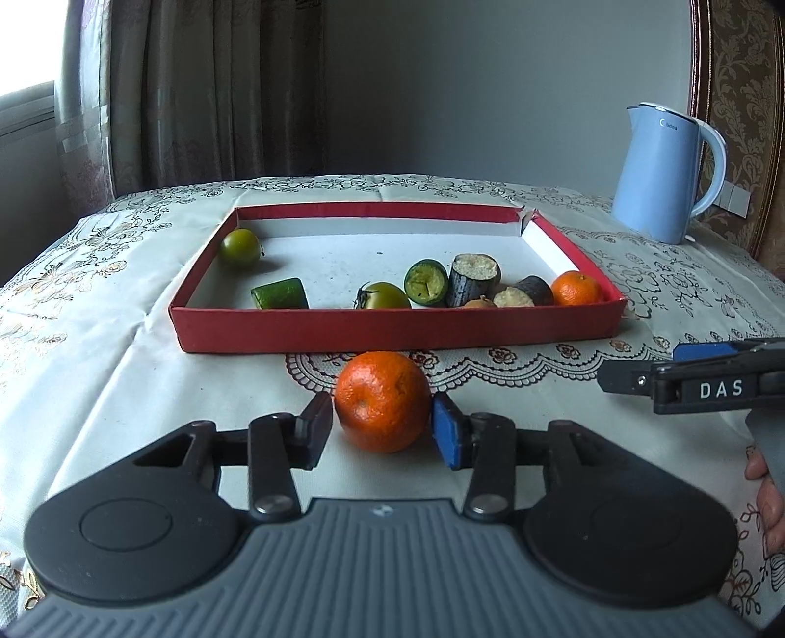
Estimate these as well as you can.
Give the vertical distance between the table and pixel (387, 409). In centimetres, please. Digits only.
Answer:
4.2
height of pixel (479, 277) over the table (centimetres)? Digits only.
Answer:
2.9
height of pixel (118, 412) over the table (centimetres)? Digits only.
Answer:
0.0
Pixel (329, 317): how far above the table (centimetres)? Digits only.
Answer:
3.0
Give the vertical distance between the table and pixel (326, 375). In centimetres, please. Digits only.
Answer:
0.0
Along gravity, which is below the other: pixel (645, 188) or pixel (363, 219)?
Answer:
pixel (363, 219)
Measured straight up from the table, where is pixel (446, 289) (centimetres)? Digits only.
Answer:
1.7
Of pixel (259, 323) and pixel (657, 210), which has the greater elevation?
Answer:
pixel (657, 210)
